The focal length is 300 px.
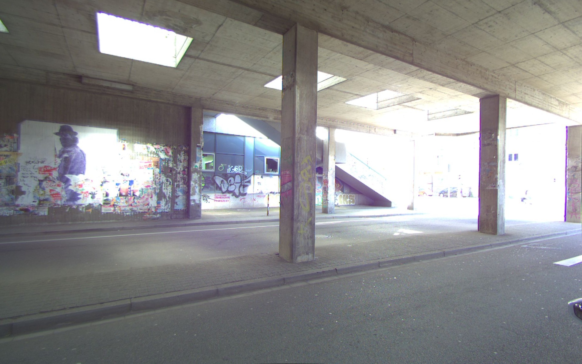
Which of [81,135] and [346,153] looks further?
[346,153]

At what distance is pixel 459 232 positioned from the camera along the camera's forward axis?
28.5 ft

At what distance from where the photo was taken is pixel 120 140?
1108 centimetres

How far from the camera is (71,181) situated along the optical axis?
10321 millimetres

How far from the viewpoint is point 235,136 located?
17.0 m

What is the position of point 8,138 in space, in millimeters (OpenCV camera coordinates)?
(-9051, -1397, 9470)

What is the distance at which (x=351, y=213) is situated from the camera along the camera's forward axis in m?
15.4

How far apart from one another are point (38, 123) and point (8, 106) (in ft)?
2.78

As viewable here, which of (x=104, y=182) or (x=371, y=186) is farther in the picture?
(x=371, y=186)

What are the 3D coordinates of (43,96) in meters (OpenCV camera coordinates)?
(-8.27, -2.80, 9.88)

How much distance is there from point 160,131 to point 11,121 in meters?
4.36

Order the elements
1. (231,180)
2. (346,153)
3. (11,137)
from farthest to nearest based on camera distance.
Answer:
1. (346,153)
2. (231,180)
3. (11,137)

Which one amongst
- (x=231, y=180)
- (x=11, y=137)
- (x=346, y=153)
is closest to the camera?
(x=11, y=137)

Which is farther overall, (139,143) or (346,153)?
(346,153)

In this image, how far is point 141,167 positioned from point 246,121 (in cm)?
593

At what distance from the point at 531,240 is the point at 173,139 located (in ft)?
40.7

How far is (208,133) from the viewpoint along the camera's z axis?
53.3 feet

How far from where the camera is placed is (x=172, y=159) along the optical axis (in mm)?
12049

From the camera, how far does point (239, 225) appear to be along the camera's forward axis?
35.2ft

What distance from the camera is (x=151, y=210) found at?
1165cm

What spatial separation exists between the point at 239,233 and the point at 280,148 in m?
4.11

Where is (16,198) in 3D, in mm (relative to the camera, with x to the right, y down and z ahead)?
(-8880, 435, 9571)

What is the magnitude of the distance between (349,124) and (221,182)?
782 centimetres
